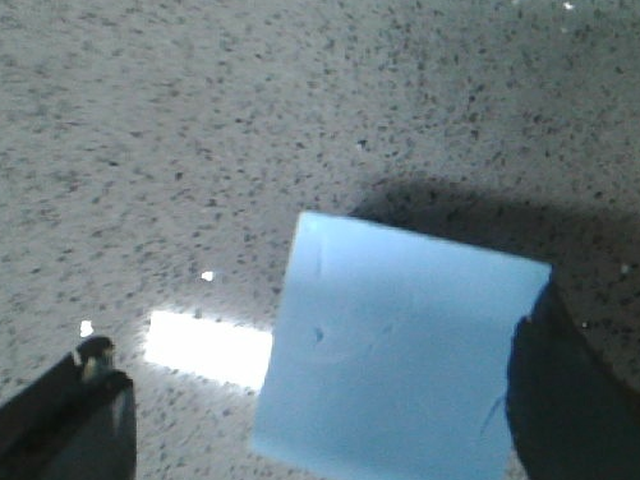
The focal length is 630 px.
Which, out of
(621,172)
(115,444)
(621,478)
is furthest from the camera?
(621,172)

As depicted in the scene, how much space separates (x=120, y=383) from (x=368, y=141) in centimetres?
12.6

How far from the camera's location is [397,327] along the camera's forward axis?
0.492 feet

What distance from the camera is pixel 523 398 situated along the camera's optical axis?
0.11 metres

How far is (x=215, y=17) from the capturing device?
223 mm

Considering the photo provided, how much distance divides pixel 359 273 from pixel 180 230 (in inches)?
3.70

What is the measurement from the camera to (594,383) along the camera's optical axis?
9.2 centimetres

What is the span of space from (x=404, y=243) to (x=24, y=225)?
15.7cm

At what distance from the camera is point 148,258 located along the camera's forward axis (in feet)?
0.74

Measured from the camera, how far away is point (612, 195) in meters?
0.20

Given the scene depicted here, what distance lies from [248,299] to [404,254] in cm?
8.3

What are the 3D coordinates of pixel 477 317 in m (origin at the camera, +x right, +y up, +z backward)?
(0.036, -0.018, -0.146)

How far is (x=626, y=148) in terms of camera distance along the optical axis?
195 millimetres

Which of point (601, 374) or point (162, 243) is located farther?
point (162, 243)

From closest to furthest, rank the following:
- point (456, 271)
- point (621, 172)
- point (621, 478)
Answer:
point (621, 478) → point (456, 271) → point (621, 172)

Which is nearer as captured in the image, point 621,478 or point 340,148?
point 621,478

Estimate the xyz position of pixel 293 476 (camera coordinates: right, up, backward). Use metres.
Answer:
(-0.009, -0.078, -0.214)

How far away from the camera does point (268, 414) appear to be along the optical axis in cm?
15.6

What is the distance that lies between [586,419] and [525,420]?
0.02 m

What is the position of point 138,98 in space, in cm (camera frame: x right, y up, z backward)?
(-6.7, 5.2, -22.8)

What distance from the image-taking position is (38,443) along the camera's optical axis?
8.3 centimetres

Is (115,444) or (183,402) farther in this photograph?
(183,402)

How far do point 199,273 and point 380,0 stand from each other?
11.3 centimetres
